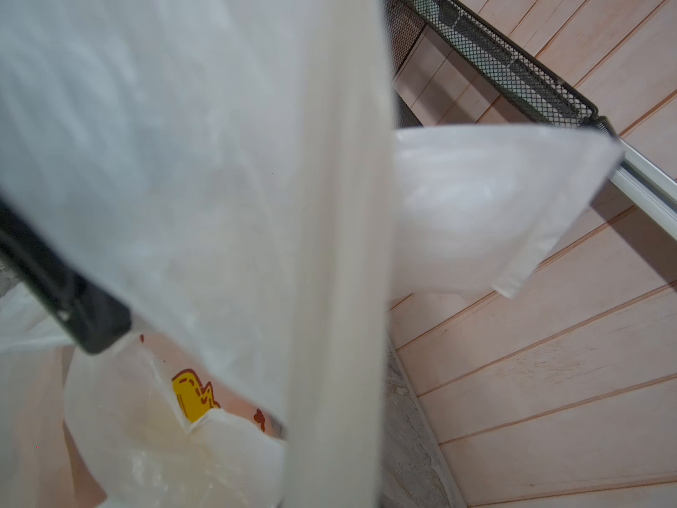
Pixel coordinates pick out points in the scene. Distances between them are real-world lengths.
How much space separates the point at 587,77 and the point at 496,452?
47.3cm

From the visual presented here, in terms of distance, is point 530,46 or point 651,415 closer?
point 651,415

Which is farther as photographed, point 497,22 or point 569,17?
point 497,22

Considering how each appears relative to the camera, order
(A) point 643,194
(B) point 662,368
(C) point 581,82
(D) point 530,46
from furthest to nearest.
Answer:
(D) point 530,46 → (C) point 581,82 → (B) point 662,368 → (A) point 643,194

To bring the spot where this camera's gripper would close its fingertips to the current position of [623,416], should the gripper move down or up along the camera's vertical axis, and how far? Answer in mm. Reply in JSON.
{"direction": "down", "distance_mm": 120}

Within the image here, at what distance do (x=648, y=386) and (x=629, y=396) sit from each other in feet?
0.069

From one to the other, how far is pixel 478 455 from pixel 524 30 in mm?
564

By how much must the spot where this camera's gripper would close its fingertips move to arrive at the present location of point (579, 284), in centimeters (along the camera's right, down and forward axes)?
(29.0, -1.6, 25.2)

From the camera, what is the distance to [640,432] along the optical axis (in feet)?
1.037

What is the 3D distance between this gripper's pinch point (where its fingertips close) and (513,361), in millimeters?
413

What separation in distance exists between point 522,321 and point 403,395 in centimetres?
20.2

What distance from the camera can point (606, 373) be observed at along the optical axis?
338 mm

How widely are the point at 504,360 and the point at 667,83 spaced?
0.342 m

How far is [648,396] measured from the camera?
312mm

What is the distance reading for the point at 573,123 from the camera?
0.218 metres

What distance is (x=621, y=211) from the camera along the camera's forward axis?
0.316 meters

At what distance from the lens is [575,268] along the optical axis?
1.141 feet

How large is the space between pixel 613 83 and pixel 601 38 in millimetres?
52

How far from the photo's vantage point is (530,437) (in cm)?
39.2

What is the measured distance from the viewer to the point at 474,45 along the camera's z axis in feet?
0.991

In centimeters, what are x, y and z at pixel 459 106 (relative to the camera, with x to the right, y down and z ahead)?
(18.8, -21.4, 44.2)

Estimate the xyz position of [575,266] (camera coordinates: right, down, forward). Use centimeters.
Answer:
(28.5, 1.4, 34.7)

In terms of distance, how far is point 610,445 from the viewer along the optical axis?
13.12 inches

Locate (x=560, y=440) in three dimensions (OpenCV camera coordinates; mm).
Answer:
(280, 219, 367)

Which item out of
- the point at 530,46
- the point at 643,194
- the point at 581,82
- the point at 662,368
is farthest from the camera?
the point at 530,46

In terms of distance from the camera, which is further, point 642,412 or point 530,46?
point 530,46
